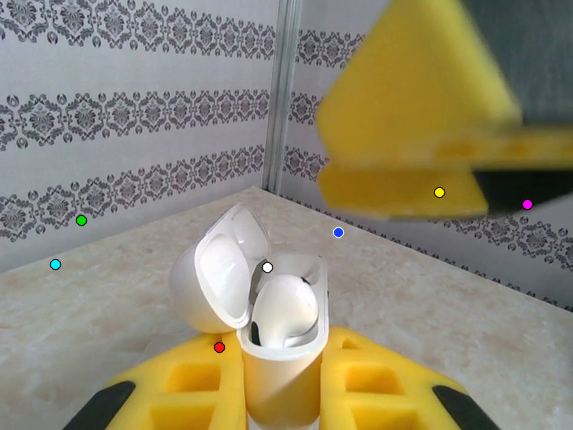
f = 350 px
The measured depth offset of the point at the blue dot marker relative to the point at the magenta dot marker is 0.601 meters.
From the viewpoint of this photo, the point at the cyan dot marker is 0.528 meters away.
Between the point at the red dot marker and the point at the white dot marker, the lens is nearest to the point at the red dot marker.
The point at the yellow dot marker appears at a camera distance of 0.128 meters.
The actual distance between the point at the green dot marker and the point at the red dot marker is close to 0.598 meters.
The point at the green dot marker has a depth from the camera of 0.580 meters.
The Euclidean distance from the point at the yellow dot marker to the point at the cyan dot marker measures 0.571 meters.
